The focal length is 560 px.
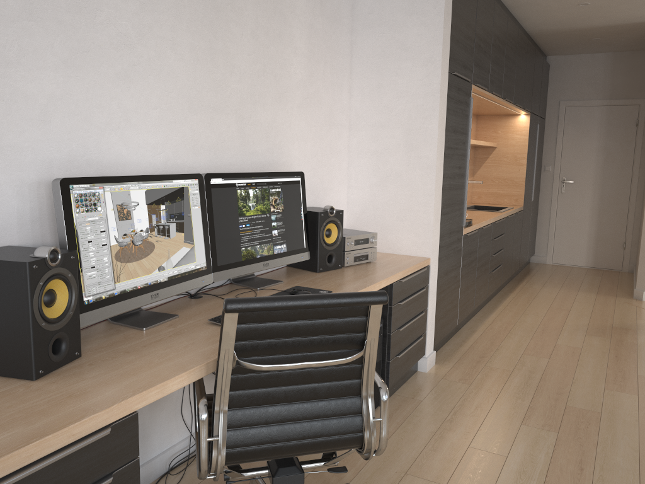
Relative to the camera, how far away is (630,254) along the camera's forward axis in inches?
276

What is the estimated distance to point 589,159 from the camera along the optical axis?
7.11m

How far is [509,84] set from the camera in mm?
5119

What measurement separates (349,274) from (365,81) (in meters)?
1.35

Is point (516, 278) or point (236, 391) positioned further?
point (516, 278)

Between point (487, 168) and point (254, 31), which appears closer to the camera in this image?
point (254, 31)

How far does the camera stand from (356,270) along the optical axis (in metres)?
3.06

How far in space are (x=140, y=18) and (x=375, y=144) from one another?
183cm

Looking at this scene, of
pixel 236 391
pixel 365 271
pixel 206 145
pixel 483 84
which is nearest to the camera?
pixel 236 391

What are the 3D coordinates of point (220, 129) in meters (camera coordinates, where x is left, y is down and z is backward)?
(0.46, -0.51, -2.54)

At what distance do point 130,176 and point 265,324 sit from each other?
783 millimetres

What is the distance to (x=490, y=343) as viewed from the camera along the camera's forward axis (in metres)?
4.20

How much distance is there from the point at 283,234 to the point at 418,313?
1108 millimetres

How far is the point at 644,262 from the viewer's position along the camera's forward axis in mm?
5590

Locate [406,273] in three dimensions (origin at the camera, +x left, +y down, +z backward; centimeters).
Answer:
(-47, 18, -314)

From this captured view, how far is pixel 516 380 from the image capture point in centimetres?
351

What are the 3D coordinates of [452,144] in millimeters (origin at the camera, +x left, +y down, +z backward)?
(-860, -647, -3692)

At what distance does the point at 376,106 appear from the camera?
3555 millimetres

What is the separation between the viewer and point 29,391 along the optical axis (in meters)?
1.44

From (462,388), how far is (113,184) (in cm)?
241

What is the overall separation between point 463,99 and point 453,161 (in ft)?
1.46

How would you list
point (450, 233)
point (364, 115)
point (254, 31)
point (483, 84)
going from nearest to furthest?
point (254, 31)
point (364, 115)
point (450, 233)
point (483, 84)

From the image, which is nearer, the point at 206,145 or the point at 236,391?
the point at 236,391
